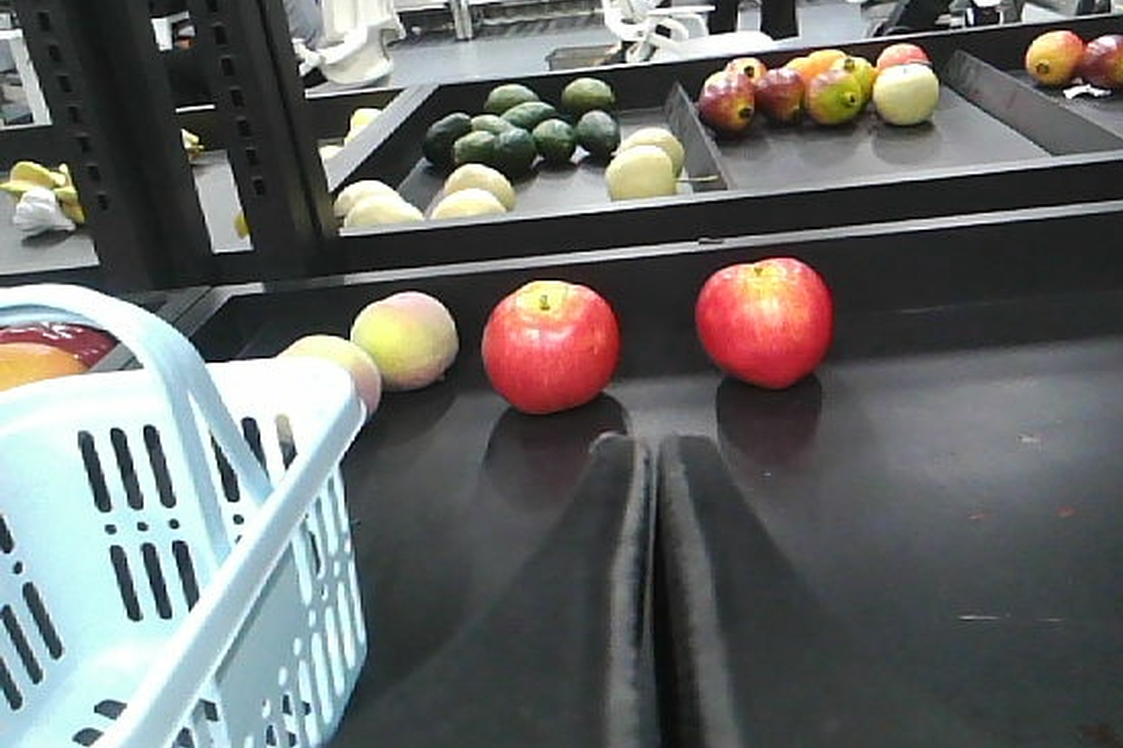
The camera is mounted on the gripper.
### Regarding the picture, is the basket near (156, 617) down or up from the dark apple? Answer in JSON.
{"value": "down"}

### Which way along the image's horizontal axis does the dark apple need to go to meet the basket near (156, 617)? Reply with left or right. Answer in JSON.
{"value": "left"}

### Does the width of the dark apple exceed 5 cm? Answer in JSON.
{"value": true}

